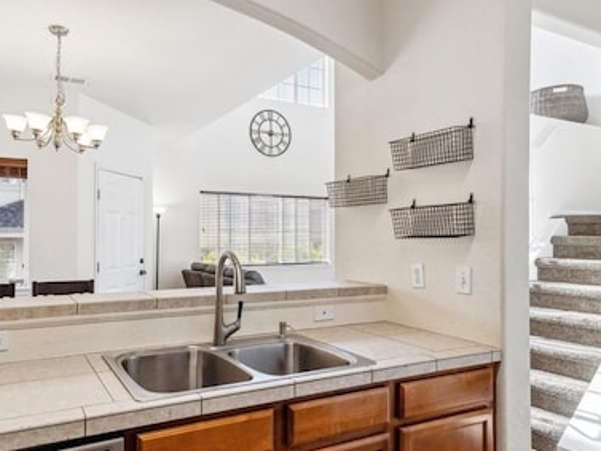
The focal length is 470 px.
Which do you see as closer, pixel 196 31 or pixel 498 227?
pixel 498 227

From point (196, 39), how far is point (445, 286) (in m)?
2.61

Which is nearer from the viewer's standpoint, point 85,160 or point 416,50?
point 416,50

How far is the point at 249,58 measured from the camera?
3.91 meters

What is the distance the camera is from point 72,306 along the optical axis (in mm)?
1581

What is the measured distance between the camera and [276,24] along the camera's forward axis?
2.19 m

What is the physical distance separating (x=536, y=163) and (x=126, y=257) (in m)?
4.50

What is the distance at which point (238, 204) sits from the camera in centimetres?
748

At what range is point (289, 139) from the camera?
804 cm

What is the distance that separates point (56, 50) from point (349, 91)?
8.32 ft

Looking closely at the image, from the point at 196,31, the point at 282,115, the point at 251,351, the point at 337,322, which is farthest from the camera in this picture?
the point at 282,115

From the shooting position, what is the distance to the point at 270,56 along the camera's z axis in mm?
3889

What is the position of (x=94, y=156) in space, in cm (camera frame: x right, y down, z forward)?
(-220, -73, 481)

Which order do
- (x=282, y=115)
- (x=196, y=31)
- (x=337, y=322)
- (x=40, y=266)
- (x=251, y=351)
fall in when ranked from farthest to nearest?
(x=282, y=115) > (x=40, y=266) > (x=196, y=31) > (x=337, y=322) > (x=251, y=351)

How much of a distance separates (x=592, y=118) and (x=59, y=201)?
5.39 meters

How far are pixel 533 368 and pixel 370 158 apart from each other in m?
2.01

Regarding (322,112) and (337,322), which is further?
(322,112)

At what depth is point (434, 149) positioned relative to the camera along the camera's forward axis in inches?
82.0

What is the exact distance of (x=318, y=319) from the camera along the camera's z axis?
217 centimetres

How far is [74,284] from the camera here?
117 inches

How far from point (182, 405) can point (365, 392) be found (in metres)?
0.62

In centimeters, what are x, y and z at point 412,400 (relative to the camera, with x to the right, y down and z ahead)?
(37, 60, 162)

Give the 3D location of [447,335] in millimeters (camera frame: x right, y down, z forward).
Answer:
(614, 474, 2057)
